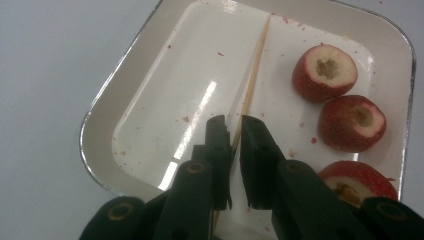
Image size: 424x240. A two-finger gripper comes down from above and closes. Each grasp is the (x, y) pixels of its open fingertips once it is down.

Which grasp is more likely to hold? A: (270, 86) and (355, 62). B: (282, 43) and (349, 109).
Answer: A

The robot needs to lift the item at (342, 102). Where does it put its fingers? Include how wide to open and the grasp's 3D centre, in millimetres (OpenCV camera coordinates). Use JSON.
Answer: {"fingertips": [[288, 115], [368, 91]], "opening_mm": 51, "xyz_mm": [67, -10, 123]}

